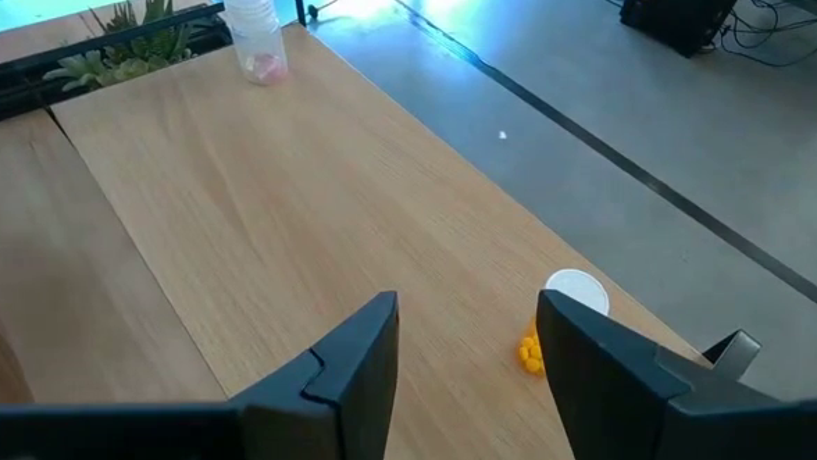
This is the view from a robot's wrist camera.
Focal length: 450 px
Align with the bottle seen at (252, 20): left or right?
left
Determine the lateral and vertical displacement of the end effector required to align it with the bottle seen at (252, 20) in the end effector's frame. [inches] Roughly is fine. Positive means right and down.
[-5, -3]
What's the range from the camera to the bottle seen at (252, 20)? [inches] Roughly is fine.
12
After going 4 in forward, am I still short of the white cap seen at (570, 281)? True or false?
False.
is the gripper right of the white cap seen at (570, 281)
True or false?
False.
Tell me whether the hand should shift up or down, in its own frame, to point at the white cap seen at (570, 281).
down
